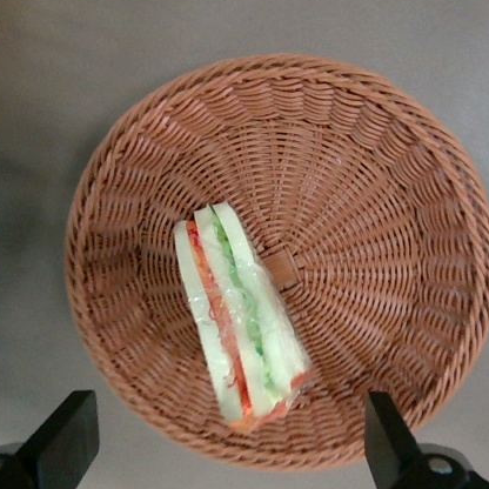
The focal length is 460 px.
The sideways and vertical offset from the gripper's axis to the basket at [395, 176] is 10 centimetres to the right and 8 centimetres up.
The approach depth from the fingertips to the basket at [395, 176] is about 18 centimetres.
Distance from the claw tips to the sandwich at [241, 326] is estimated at 11 centimetres.
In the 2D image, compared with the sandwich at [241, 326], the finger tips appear lower.
